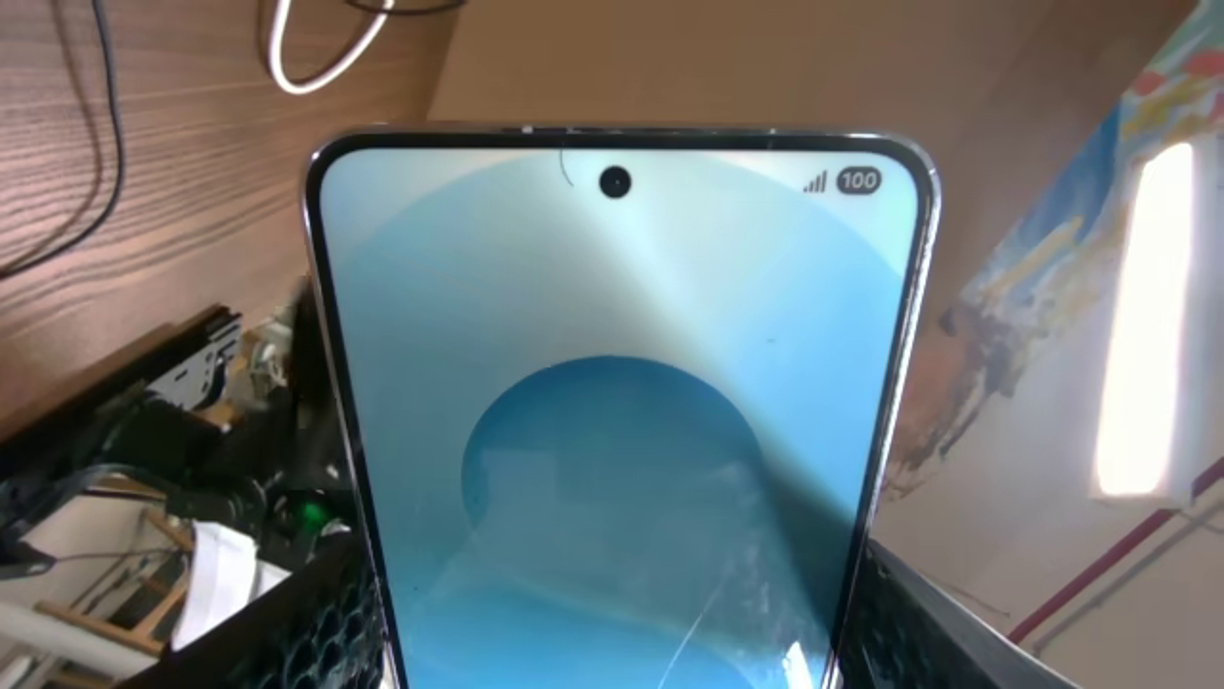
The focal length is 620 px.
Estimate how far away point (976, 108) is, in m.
0.75
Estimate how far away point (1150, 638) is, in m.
2.21
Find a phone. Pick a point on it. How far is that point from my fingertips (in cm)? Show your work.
Where the fingertips would meet: pixel (606, 566), depth ≈ 9.5 cm
Phone: pixel (618, 299), depth ≈ 7.6 cm
Ahead = object depth − fingertip depth = 7.6 − 9.5 = -1.9 cm
Right of the fingertips ≈ 0.2 cm
Down from the fingertips ≈ -3.9 cm
Straight-line distance = √(ahead² + right² + down²) = √((-1.9)² + 0.2² + (-3.9)²) = 4.3 cm
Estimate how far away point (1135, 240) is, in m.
2.00
